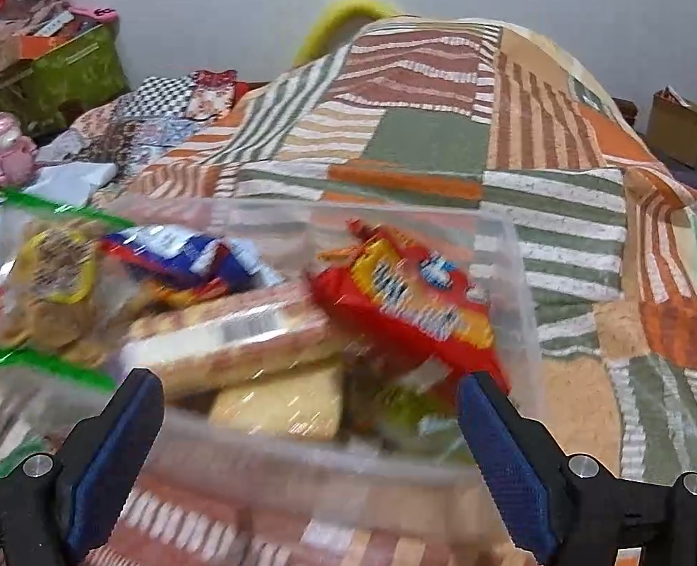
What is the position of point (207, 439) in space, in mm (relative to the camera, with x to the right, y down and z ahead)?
(-47, 54, 137)

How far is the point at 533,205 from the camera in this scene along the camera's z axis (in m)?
0.299

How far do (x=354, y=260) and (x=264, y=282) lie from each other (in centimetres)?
7.4

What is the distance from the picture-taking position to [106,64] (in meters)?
1.375

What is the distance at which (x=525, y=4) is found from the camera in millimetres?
1114

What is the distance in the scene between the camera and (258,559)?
162 mm

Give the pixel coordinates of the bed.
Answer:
(433, 135)

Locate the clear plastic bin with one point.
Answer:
(522, 291)

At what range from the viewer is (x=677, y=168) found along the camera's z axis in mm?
1037

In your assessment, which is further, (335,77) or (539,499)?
(335,77)

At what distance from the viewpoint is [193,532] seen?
17.0 centimetres

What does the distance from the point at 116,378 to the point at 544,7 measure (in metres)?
1.510

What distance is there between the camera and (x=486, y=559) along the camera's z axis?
158mm

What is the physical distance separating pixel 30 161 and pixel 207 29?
89.0 centimetres

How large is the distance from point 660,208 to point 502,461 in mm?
362

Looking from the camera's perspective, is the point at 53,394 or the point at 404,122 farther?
the point at 404,122

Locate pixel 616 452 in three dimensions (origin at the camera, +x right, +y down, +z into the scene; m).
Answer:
(0.140, 0.088, 0.183)

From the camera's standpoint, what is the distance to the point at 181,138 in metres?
0.874

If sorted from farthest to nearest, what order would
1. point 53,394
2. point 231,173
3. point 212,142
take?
point 212,142 > point 231,173 > point 53,394
